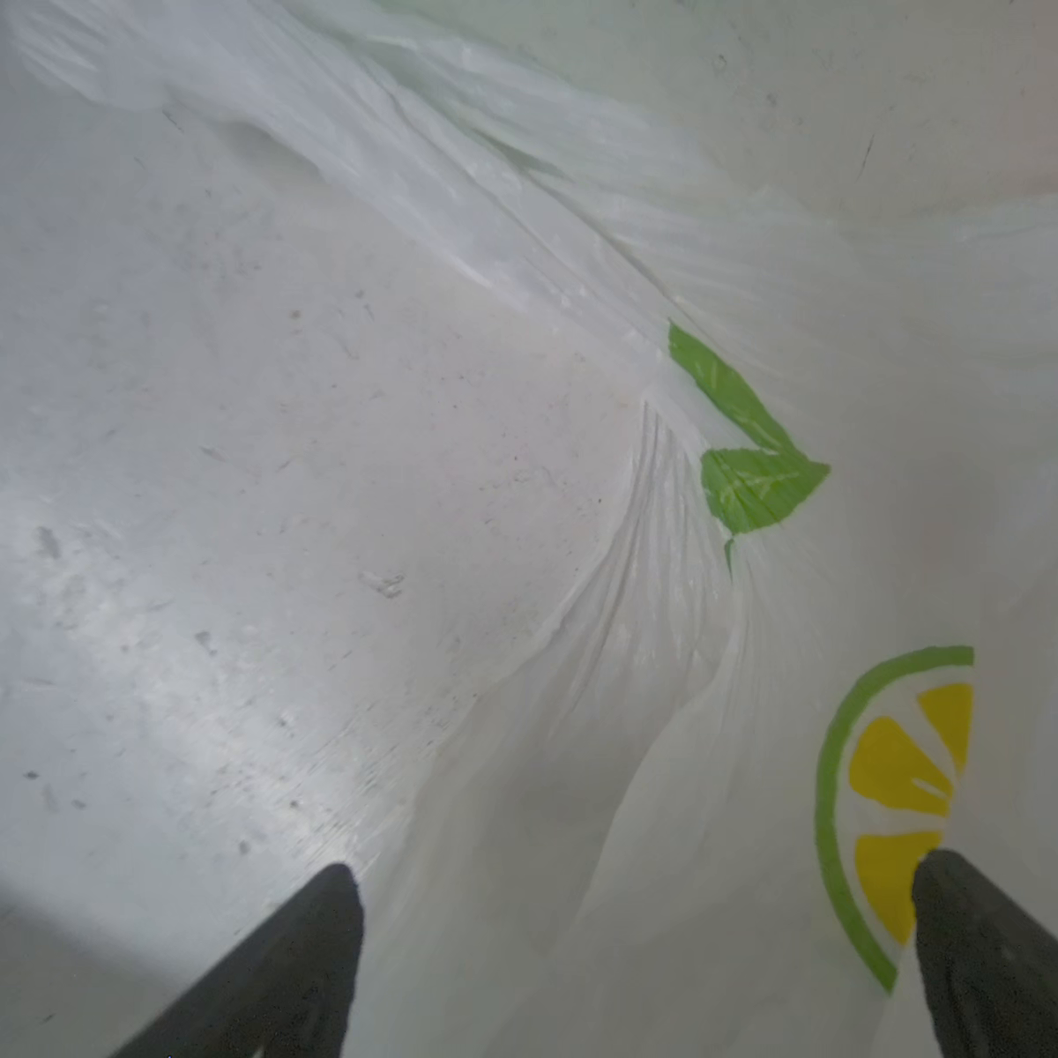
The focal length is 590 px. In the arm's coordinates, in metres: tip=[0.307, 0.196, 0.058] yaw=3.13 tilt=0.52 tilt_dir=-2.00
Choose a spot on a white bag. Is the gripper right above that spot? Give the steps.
White bag: pixel (919, 538)
Going straight down, the gripper lands at: (557, 779)
Error right in the picture ≈ 0.096 m
Error up in the picture ≈ 0.056 m
Picture right, in the arm's axes = (cos(yaw), sin(yaw)) = (cos(3.13), sin(3.13)) = (-1.000, 0.012)
Picture up, in the arm's axes = (-sin(yaw), cos(yaw)) = (-0.012, -1.000)
Move = error right × picture right + error up × picture up = 0.096 × (-1.000, 0.012) + 0.056 × (-0.012, -1.000) = (-0.097, -0.055) m
Goal = tip + move = (0.307, 0.196) + (-0.097, -0.055) = (0.210, 0.141) m
Distance to move = √((-0.097)² + (-0.055)²) = 0.112 m
Lined up (within 0.02 m)? 0.112 ≥ 0.02, so no
